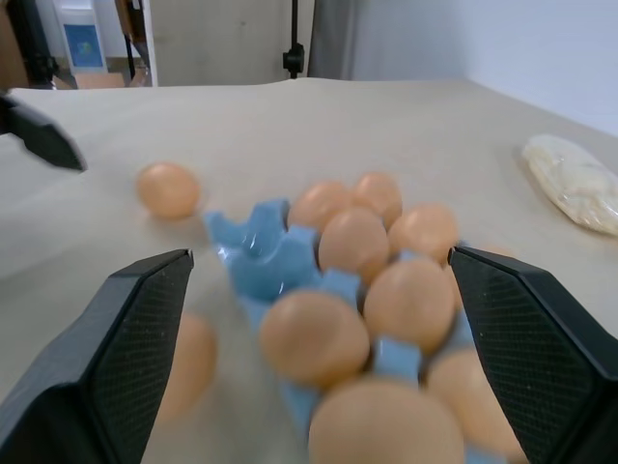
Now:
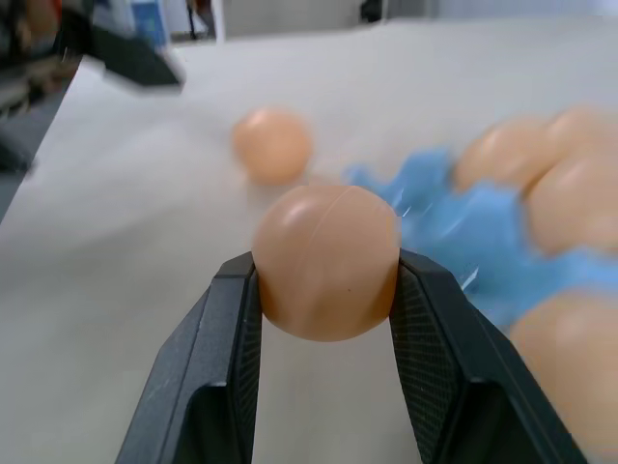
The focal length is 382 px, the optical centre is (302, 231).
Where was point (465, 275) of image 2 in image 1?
[277, 287]
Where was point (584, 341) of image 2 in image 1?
[293, 316]
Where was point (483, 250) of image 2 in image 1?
[288, 270]
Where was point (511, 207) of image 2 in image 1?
[308, 242]
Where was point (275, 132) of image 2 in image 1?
[165, 184]
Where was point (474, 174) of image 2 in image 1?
[296, 219]
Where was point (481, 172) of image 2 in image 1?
[300, 217]
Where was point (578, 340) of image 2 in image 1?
[291, 316]
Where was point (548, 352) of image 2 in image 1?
[276, 322]
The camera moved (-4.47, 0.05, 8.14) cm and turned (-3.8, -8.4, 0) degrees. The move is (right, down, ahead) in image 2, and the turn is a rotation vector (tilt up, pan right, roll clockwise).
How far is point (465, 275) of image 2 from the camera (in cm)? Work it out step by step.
Match in image 1: (277, 287)
Lens distortion: small
With the camera's turn undone = (277, 287) rotated by (3.8, 8.4, 0) degrees = (333, 261)
Shift in x = 333 - 465 = -132 px
Pixels from centre = 333 - 302 = 31 px
Depth = (focal length · move right - pixels from centre · move ahead) / shift = (382 · (-4.47) - 31 · 8.14) / (-132) = (-1707.54 - 252.34) / (-132) = -1959.88 / (-132) = 14.8 cm
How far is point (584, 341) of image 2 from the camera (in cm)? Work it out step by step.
Match in image 1: (293, 316)
Lens distortion: small
With the camera's turn undone = (293, 316) rotated by (3.8, 8.4, 0) degrees = (349, 290)
Shift in x = 349 - 584 = -235 px
Pixels from centre = 349 - 302 = 47 px
Depth = (focal length · move right - pixels from centre · move ahead) / shift = (382 · (-4.47) - 47 · 8.14) / (-235) = (-1707.54 - 382.58) / (-235) = -2090.12 / (-235) = 8.9 cm
